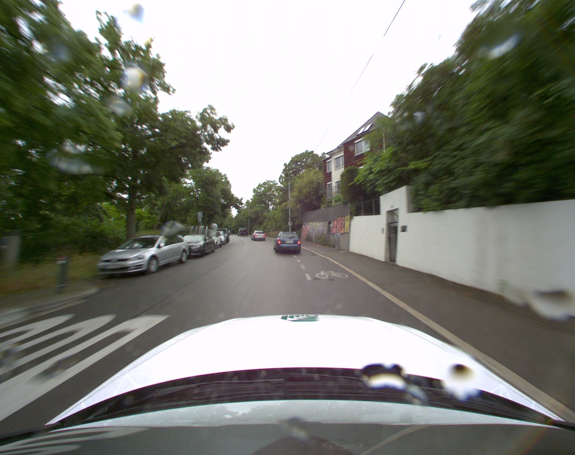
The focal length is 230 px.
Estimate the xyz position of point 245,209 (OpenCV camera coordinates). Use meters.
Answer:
(-13.64, -5.93, 76.02)

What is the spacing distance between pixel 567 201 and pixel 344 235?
12454 millimetres

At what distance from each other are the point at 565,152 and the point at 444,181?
2738 millimetres

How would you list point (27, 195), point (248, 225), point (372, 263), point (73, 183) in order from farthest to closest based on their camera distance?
point (248, 225)
point (73, 183)
point (27, 195)
point (372, 263)

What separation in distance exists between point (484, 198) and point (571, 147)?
1.96 m

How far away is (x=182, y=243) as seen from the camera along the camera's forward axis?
11740mm

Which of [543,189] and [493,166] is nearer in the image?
[543,189]

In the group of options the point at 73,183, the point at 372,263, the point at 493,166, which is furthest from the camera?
the point at 73,183

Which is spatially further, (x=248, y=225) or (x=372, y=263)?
(x=248, y=225)

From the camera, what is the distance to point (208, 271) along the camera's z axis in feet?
28.7

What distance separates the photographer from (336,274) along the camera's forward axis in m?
7.70

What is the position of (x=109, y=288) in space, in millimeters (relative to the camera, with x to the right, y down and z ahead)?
(-4829, 1648, 6472)

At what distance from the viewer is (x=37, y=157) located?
7685mm

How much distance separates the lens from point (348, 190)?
15324 mm

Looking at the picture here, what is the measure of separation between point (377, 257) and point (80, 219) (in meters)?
17.6

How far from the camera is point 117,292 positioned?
6.19 m

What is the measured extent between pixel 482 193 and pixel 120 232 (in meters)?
20.7

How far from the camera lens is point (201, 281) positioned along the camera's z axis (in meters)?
6.89

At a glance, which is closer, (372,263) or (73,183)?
(372,263)

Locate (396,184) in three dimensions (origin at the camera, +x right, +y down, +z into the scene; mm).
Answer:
(5373, -2080, 11091)

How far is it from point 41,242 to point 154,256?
714 cm

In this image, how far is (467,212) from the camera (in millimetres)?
5768

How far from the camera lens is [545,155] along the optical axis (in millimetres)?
3986
